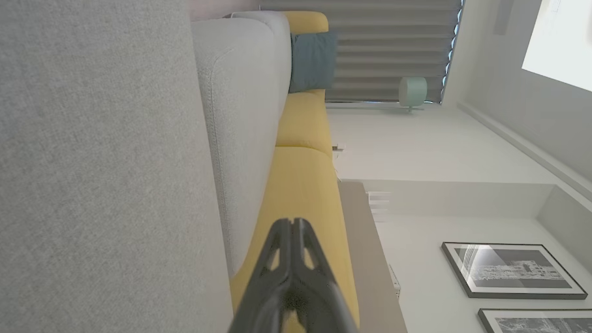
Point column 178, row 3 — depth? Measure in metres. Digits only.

0.341

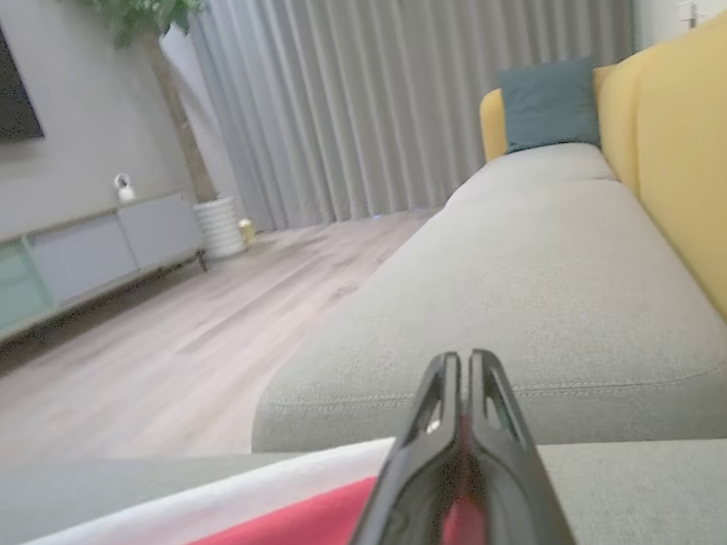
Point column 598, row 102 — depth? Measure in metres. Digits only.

2.378

